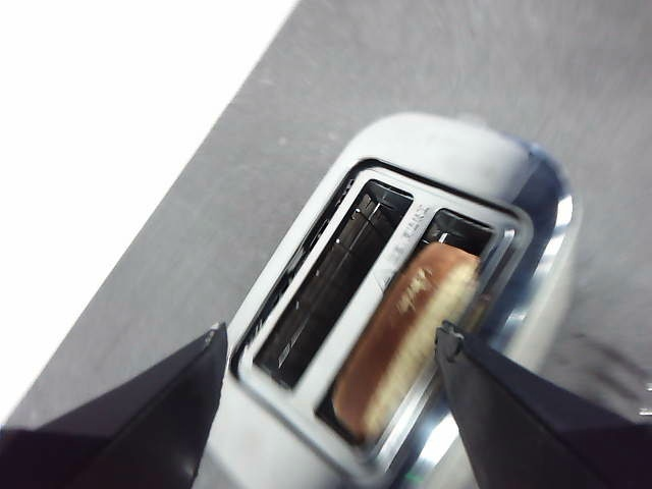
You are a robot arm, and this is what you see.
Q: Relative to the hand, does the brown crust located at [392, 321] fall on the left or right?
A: right
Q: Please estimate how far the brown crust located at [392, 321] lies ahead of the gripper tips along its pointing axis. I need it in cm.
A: approximately 8.0 cm
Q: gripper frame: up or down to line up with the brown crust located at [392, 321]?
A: down
